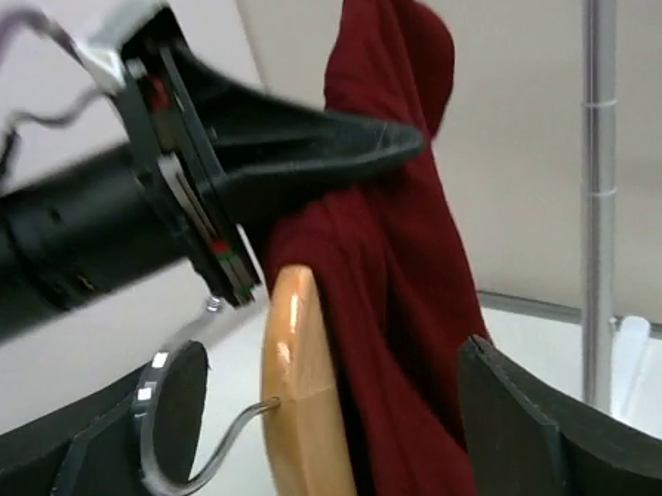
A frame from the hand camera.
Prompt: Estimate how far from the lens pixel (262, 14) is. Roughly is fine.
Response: ~34 inches

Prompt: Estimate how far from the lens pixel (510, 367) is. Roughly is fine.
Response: ~5 inches

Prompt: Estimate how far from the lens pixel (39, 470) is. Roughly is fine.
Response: ~3 inches

